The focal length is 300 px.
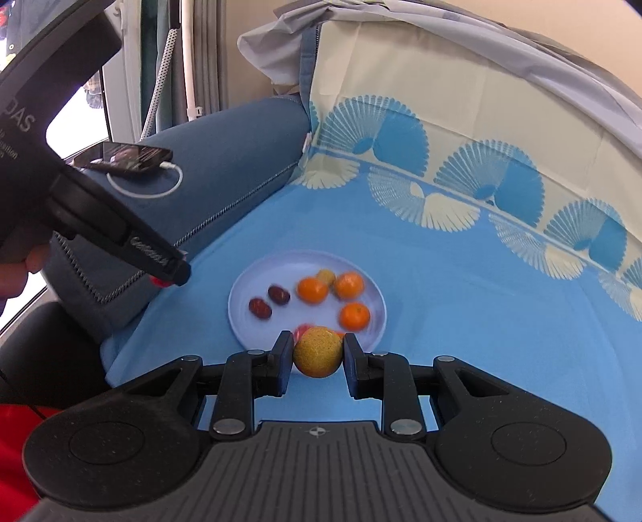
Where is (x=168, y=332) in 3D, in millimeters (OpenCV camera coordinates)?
(-188, 77, 334)

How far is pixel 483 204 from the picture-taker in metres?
0.61

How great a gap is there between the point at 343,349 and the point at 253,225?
0.42 meters

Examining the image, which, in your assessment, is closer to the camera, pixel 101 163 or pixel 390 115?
pixel 101 163

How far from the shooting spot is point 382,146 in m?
0.65

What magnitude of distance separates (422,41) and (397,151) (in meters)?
0.28

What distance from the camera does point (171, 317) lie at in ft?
1.15

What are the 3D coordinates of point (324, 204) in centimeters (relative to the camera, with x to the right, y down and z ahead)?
(1.0, -13.1, 59.5)

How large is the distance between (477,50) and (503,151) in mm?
237

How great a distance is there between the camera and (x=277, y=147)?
585 mm

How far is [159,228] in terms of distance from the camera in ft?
1.19

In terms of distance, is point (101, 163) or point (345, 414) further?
point (101, 163)

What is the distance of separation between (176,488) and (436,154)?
2.310ft

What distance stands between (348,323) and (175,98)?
889 millimetres

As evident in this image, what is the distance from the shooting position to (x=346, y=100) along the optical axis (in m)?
0.62

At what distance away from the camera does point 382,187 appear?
65.3 cm

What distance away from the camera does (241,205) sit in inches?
20.78

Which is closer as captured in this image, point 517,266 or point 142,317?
point 142,317

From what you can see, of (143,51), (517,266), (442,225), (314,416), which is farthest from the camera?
(143,51)

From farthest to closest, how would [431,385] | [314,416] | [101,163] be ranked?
1. [101,163]
2. [314,416]
3. [431,385]

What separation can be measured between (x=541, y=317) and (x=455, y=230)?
247 millimetres

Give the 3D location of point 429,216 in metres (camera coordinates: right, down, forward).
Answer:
(0.229, -0.112, 0.592)

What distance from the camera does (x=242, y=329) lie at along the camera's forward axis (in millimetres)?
350
